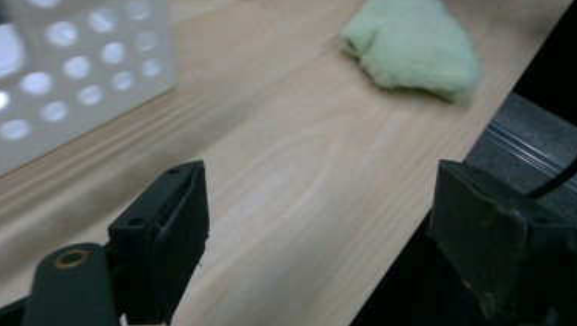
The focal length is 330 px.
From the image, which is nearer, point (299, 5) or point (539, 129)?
point (299, 5)

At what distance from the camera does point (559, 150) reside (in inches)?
39.18

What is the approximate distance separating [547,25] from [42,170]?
39.0 cm

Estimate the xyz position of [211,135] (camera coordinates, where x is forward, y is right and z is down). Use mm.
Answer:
(166, -38, -14)

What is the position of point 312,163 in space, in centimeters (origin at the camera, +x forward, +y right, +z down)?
(16.6, 1.2, 0.0)

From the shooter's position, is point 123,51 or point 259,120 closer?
point 123,51

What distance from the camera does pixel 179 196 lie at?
8.2cm

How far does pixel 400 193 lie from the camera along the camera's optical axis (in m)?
0.163

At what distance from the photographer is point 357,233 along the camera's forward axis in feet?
0.483

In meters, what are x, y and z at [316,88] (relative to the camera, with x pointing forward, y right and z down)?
(0.198, 0.017, -0.045)

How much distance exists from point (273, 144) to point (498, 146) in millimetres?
1031

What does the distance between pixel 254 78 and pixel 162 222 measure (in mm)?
138

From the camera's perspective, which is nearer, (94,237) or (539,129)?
(94,237)

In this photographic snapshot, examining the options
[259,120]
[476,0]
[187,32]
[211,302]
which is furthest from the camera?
[476,0]

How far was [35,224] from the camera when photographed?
0.425ft

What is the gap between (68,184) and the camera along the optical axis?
0.140m

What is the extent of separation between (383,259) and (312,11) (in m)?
0.189

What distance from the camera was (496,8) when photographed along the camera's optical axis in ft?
0.968

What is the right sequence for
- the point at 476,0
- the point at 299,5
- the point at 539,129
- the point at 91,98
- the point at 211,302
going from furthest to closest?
the point at 539,129, the point at 476,0, the point at 299,5, the point at 91,98, the point at 211,302

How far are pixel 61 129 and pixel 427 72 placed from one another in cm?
18.9

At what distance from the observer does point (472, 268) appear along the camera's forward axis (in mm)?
79

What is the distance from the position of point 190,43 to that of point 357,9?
0.445 feet

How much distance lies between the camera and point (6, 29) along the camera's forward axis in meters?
0.103
